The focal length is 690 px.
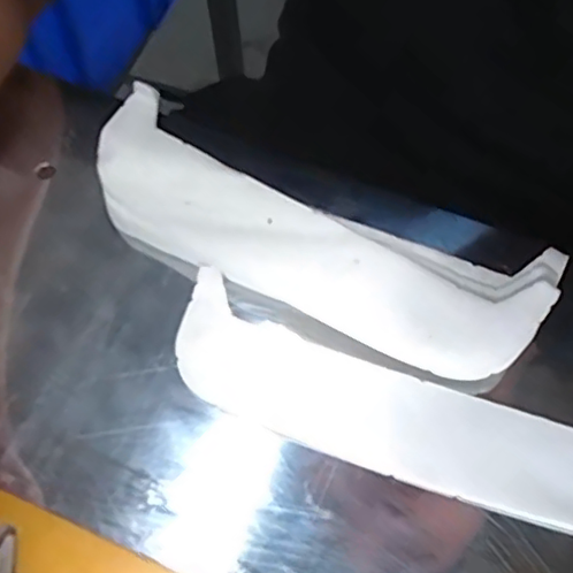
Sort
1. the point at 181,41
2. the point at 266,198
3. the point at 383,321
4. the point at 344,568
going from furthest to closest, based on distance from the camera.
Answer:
the point at 181,41 → the point at 266,198 → the point at 383,321 → the point at 344,568

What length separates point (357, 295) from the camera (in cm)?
26.9

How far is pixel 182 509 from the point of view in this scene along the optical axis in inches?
9.89

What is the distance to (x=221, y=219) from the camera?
288 millimetres

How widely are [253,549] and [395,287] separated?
113 millimetres

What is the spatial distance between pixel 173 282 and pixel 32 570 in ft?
0.411

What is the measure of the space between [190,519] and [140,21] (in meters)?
0.577

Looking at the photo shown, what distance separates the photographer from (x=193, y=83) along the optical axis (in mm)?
1109

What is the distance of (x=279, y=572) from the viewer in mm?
238

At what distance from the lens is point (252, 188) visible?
295 mm

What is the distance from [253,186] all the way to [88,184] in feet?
0.274

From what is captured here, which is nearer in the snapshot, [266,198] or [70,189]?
[266,198]

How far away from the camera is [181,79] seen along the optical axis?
1.103 metres

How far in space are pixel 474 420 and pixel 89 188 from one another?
0.658 feet

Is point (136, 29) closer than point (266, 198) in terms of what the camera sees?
No

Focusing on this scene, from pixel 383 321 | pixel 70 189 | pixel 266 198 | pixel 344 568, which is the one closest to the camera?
pixel 344 568

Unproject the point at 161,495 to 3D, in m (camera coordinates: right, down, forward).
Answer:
(-0.047, 0.078, 0.253)

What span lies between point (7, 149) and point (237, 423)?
175mm

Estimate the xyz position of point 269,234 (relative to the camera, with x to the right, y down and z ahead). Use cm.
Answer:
(-0.7, -2.1, 28.5)

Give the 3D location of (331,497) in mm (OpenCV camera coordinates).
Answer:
(17, 79, 251)

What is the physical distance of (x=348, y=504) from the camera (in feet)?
0.821

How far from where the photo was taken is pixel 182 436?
263 millimetres

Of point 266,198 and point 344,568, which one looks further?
point 266,198
